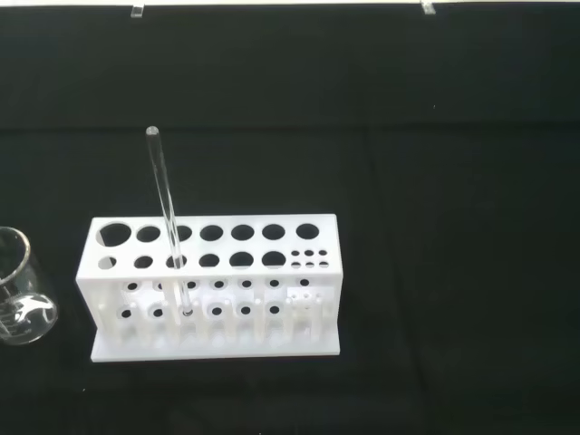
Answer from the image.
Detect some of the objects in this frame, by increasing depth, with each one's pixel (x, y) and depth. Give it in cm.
1. glass stirring rod: [153, 139]; 36.2 cm
2. clear glass beaker: [27, 314]; 50.2 cm
3. white test tube rack: [246, 285]; 56.6 cm

